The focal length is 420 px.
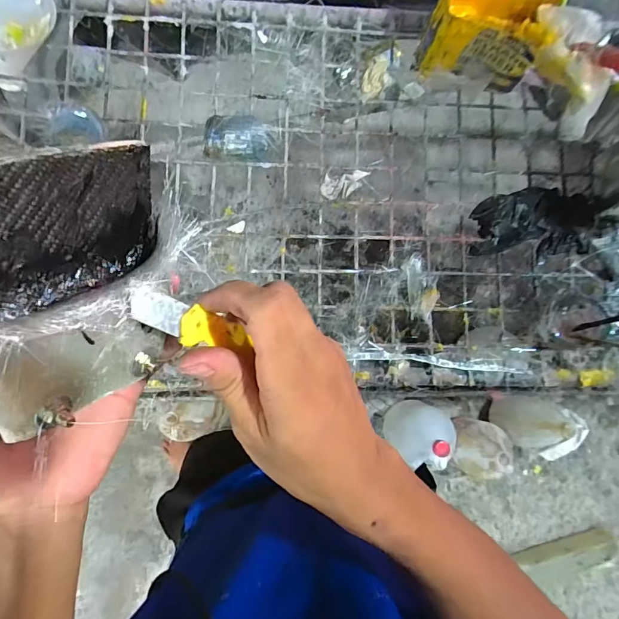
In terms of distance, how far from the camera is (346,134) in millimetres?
672

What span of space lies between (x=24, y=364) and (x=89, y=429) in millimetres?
77

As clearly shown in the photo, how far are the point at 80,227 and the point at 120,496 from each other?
128.9cm

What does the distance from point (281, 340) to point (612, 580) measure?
5.088 feet

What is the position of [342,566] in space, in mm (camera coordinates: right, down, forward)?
(25, 192, 317)

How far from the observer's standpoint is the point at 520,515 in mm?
1226

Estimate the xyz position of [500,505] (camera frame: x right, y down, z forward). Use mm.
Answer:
(558, 572, 1238)

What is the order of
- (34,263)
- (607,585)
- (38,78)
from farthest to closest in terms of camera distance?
(607,585) > (38,78) > (34,263)

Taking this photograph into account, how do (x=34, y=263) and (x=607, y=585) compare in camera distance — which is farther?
(x=607, y=585)

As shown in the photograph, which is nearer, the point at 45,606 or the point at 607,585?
the point at 45,606

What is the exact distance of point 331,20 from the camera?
0.677 meters

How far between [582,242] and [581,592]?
3.796 feet

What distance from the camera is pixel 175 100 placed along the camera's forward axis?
665mm

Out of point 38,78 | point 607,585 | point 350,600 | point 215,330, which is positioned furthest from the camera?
point 607,585

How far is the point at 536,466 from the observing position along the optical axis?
124.1 cm

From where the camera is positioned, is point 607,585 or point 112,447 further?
point 607,585

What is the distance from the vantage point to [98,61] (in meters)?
0.651

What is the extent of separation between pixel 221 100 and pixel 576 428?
3.535ft

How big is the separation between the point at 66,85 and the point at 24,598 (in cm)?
69.4

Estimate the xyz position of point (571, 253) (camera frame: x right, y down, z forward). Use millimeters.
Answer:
(400, -85, 647)

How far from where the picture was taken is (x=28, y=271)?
192mm

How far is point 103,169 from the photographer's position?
0.653 feet

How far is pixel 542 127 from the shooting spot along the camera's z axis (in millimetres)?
672
